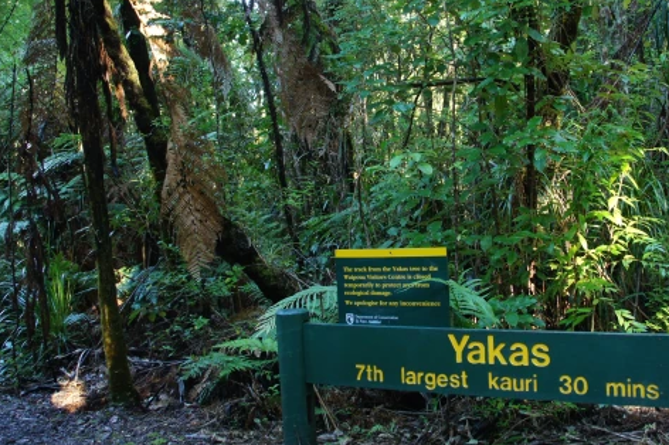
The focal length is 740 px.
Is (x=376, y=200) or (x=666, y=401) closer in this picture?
(x=666, y=401)

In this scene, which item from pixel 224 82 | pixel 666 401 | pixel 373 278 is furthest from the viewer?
pixel 224 82

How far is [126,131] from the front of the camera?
7.56 meters

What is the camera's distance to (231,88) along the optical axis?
265 inches

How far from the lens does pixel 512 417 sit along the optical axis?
462 centimetres

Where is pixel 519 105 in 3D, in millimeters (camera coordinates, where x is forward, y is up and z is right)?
(4948, 796, 1259)

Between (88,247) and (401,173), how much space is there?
4.23 metres

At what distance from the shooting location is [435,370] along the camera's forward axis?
150 inches

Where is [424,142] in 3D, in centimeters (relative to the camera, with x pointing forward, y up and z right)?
(566, 62, 69)

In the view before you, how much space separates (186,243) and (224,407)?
4.45 feet

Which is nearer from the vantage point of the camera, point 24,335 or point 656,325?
point 656,325

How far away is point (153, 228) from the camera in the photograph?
7.26m

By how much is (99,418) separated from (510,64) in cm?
373

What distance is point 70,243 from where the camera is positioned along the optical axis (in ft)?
26.8

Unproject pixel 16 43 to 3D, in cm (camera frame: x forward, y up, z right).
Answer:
(588, 138, -243)

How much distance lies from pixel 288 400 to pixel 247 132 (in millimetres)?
5111

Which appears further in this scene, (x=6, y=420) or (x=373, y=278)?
(x=6, y=420)

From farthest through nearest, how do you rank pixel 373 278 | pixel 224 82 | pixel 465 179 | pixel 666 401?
pixel 224 82 → pixel 465 179 → pixel 373 278 → pixel 666 401

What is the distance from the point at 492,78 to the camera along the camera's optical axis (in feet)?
14.5

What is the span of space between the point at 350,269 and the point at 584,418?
1809 millimetres

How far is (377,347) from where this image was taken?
3.97 m

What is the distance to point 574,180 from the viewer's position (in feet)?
15.9

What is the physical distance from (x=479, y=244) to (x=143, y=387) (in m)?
2.89
